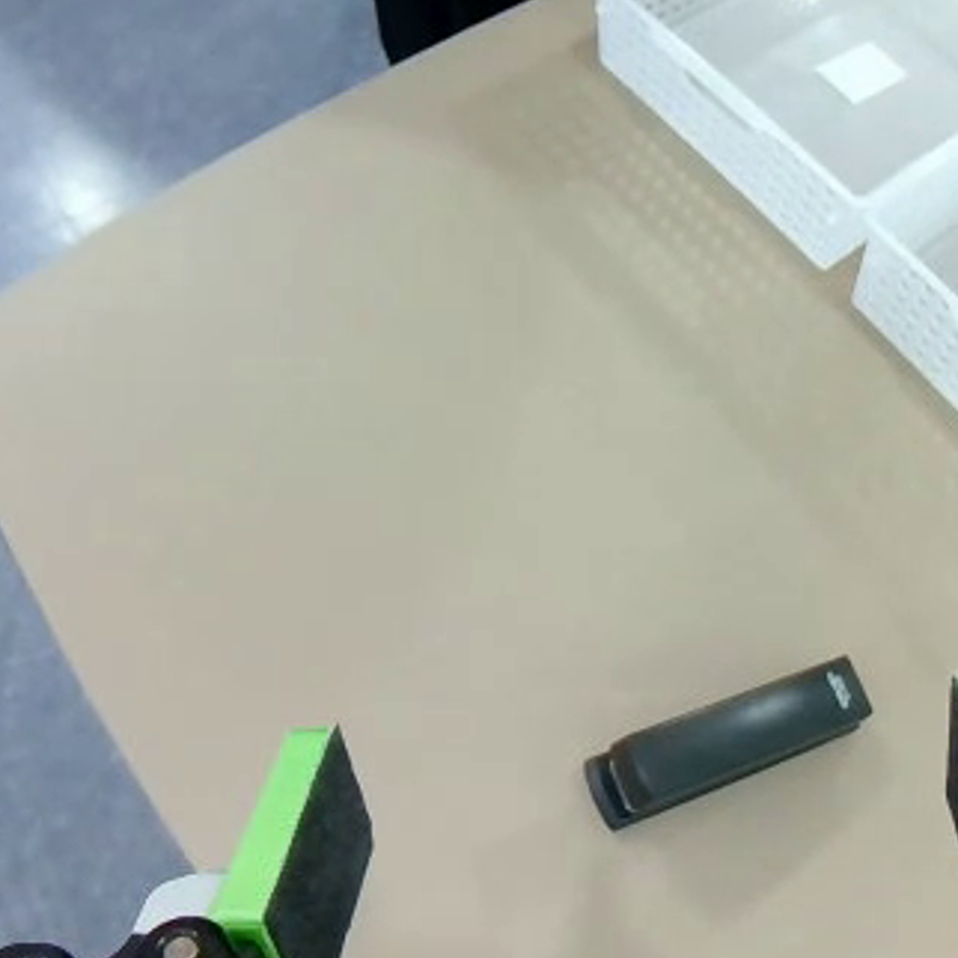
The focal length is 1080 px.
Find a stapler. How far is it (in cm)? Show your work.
Location: (730, 739)
Opposite edges: (594, 794), (861, 685)
Span in the image = sqrt((861 - 594)**2 + (794 - 685)**2) = 288 px
True span ~ 12.0 cm
Distance from the camera = focal length * true span / span in the image = 1080 * 12.0 / 288 = 45.0 cm
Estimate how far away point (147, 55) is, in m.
1.86
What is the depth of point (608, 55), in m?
0.61
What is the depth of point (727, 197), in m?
0.59
